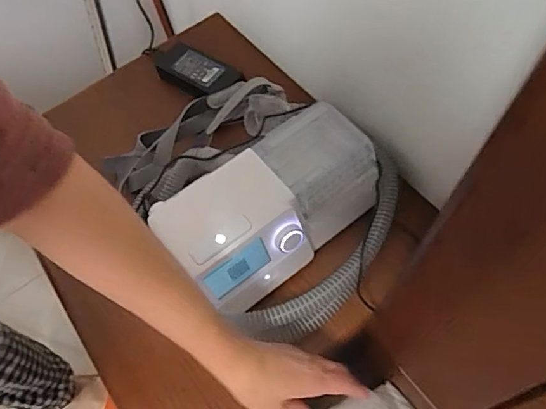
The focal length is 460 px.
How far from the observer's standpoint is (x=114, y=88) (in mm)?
728

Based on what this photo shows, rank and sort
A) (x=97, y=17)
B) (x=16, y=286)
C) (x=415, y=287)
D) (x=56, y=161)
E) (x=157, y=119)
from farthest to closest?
(x=16, y=286) > (x=97, y=17) > (x=157, y=119) > (x=415, y=287) > (x=56, y=161)

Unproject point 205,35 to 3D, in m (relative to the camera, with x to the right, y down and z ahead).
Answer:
(-0.115, -0.290, 0.798)

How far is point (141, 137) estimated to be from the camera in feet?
2.17

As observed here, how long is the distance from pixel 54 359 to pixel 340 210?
632 millimetres

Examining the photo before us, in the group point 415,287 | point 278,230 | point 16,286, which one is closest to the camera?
point 415,287

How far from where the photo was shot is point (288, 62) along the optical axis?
0.90m

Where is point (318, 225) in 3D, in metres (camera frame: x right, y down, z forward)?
(0.054, 0.025, 0.546)

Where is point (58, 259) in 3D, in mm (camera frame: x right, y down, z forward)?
(-162, 42, 351)

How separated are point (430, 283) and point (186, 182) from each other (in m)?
0.29

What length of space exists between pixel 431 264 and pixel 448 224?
51mm

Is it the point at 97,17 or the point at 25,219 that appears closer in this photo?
the point at 25,219

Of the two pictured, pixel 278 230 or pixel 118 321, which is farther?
pixel 118 321

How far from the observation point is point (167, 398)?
530mm

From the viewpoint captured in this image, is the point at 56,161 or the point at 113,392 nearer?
the point at 56,161

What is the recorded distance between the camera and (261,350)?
0.43 meters

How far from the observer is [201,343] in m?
0.39

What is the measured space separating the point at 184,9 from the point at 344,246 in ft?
2.10

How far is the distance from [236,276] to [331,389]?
0.491 ft

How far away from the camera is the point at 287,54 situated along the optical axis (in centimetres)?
88.2

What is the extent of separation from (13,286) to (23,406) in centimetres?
52.0

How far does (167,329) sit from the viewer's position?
38.6cm

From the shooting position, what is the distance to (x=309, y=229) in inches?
21.13
